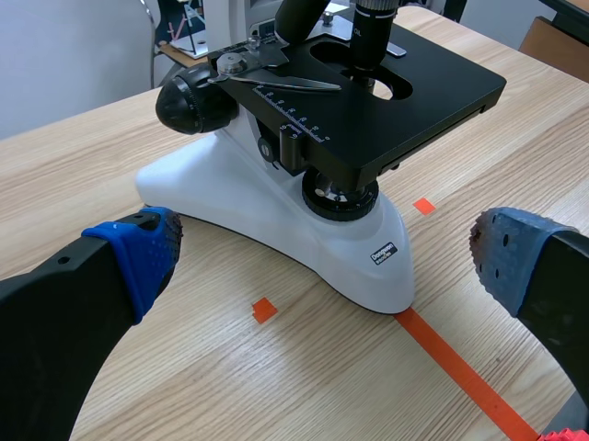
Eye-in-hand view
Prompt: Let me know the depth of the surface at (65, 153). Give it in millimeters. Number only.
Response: 448

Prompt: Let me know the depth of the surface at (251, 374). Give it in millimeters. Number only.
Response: 292

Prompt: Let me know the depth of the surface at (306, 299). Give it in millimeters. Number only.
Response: 335

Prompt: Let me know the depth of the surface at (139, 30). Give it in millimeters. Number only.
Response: 1369

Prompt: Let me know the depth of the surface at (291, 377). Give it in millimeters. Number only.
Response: 292

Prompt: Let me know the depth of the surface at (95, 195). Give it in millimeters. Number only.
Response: 407

